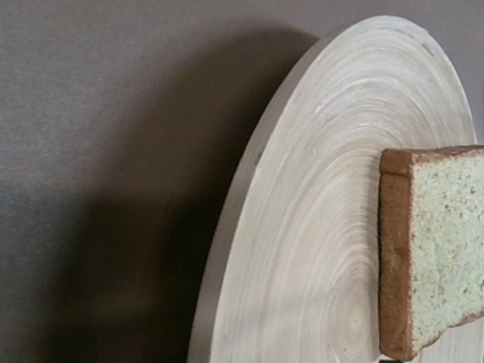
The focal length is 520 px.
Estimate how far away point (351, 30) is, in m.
0.210
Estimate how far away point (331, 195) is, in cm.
24.2
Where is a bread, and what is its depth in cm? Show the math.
Position in the image: (452, 203)
Edges: (453, 148), (453, 326)
Span in the image = 326 - 148 = 178 px
True span ~ 10.7 cm
Distance from the camera = focal length * true span / span in the image = 520 * 10.7 / 178 = 31.3 cm
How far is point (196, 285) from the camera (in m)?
0.192
